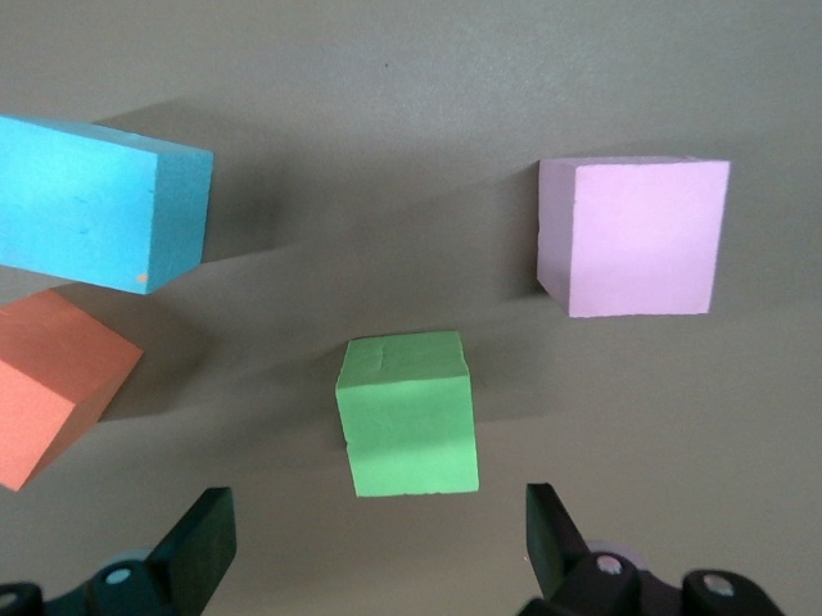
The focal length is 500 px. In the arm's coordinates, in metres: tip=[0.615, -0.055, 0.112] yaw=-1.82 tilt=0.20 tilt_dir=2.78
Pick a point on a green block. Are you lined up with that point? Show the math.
Green block: pixel (403, 385)
Where the gripper would land: (390, 403)
Error right in the image ≈ 0.006 m
Error up in the image ≈ 0.009 m
Image right, in the arm's axes = (cos(yaw), sin(yaw)) = (cos(-1.82), sin(-1.82)) = (-0.247, -0.969)
Image up, in the arm's axes = (-sin(yaw), cos(yaw)) = (0.969, -0.247)
Move = error right * image right + error up * image up = 0.006 * (-0.247, -0.969) + 0.009 * (0.969, -0.247) = (0.007, -0.008) m
New position = tip + move = (0.615, -0.055) + (0.007, -0.008) = (0.622, -0.063) m
Distance to move = sqrt(0.007^2 + (-0.008)^2) = 0.011 m
Lined up (within 0.02 m)? 0.011 < 0.02, so yes
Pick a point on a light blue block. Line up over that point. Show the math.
Light blue block: pixel (104, 205)
Where the gripper would land: (390, 403)
Error right in the image ≈ -0.109 m
Error up in the image ≈ 0.089 m
Image right, in the arm's axes = (cos(yaw), sin(yaw)) = (cos(-1.82), sin(-1.82)) = (-0.247, -0.969)
Image up, in the arm's axes = (-sin(yaw), cos(yaw)) = (0.969, -0.247)
Move = error right * image right + error up * image up = -0.109 * (-0.247, -0.969) + 0.089 * (0.969, -0.247) = (0.113, 0.084) m
New position = tip + move = (0.615, -0.055) + (0.113, 0.084) = (0.728, 0.029) m
Distance to move = sqrt(0.113^2 + 0.084^2) = 0.141 m
Lined up to begin with (within 0.02 m)? 0.141 >= 0.02, so no
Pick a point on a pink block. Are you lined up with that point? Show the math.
Pink block: pixel (629, 225)
Where the gripper would land: (390, 403)
Error right in the image ≈ 0.097 m
Error up in the image ≈ 0.078 m
Image right, in the arm's axes = (cos(yaw), sin(yaw)) = (cos(-1.82), sin(-1.82)) = (-0.247, -0.969)
Image up, in the arm's axes = (-sin(yaw), cos(yaw)) = (0.969, -0.247)
Move = error right * image right + error up * image up = 0.097 * (-0.247, -0.969) + 0.078 * (0.969, -0.247) = (0.052, -0.113) m
New position = tip + move = (0.615, -0.055) + (0.052, -0.113) = (0.667, -0.168) m
Distance to move = sqrt(0.052^2 + (-0.113)^2) = 0.124 m
Lined up (within 0.02 m)? 0.124 >= 0.02, so no
